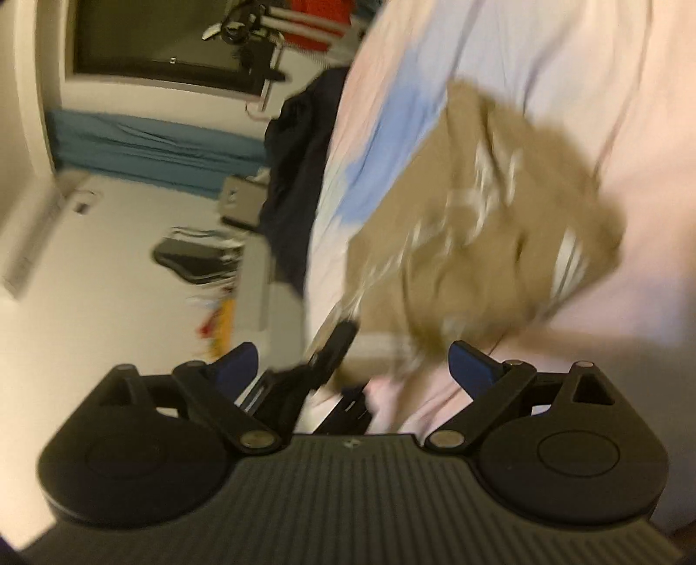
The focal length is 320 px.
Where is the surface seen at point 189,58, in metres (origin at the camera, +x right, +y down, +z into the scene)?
(-0.973, -1.263, 1.442)

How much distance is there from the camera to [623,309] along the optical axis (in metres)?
0.117

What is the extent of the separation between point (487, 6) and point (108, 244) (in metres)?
2.072

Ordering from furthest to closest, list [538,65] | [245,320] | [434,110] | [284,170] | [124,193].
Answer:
1. [124,193]
2. [245,320]
3. [284,170]
4. [434,110]
5. [538,65]

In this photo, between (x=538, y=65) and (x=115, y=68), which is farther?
(x=115, y=68)

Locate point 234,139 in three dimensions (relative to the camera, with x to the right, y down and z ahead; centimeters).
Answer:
(-72.5, -79.7, 178.3)

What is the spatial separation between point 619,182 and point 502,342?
0.122 metres

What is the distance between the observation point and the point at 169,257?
1.616 meters

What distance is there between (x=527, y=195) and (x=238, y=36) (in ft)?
3.457

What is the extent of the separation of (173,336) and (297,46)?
145.7 centimetres

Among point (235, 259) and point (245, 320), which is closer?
point (245, 320)

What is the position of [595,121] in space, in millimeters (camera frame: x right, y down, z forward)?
(146, -89, 138)

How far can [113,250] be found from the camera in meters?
1.530

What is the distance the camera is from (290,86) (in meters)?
1.575

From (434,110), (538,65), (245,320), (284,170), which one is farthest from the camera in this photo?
(245,320)

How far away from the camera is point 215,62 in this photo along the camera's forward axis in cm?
150.8

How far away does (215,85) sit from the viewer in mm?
1588

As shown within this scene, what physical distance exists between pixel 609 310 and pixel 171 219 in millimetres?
2168

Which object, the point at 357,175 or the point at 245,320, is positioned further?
the point at 245,320

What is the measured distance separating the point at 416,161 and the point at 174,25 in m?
1.939

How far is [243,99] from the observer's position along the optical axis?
5.360ft

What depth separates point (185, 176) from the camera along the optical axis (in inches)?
73.79

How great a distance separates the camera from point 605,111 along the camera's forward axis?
13.0cm
